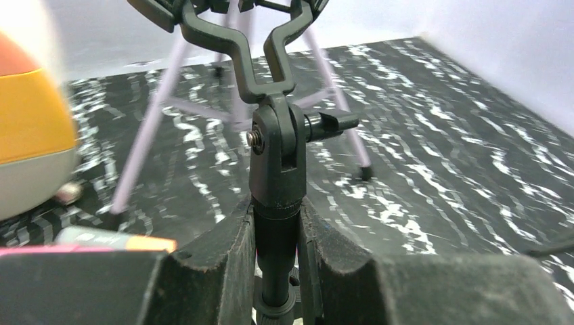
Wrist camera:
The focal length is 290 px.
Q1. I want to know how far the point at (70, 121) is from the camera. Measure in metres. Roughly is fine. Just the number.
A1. 0.26

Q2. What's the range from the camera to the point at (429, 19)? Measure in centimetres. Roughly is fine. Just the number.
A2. 83

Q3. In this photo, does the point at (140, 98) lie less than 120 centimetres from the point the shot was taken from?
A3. yep

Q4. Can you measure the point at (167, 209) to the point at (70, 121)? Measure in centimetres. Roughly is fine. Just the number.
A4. 14

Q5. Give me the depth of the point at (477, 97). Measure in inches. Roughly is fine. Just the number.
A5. 25

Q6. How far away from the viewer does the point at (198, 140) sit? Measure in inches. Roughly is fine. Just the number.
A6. 17

